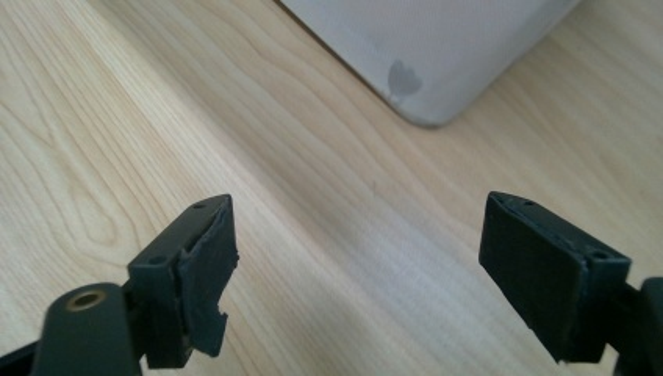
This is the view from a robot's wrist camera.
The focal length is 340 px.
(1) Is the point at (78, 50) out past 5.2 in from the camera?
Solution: yep
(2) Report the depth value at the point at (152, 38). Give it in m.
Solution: ~0.18 m
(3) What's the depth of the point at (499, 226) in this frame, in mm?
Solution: ~87 mm
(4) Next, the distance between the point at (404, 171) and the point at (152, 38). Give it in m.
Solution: ~0.15 m
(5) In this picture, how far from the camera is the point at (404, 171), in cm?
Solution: ~18 cm
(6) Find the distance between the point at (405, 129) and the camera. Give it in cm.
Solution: ~19 cm
